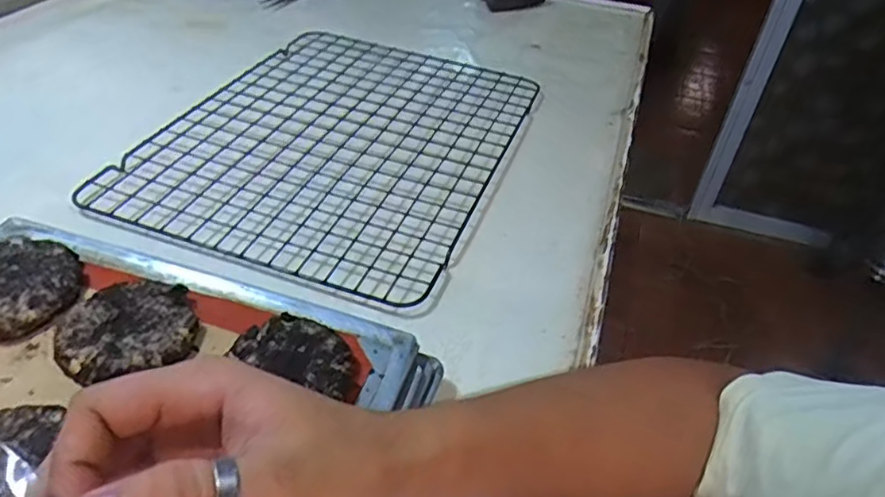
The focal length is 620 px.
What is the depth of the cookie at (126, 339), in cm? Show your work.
Edges: (52, 348), (195, 310)
Actual size ≈ 9.2 cm
Size in the image = √((195 - 52)² + (348 - 310)²) = 148 px
Distance from the camera = focal length × actual size / size in the image = 620 × 9.2 / 148 = 38.5 cm
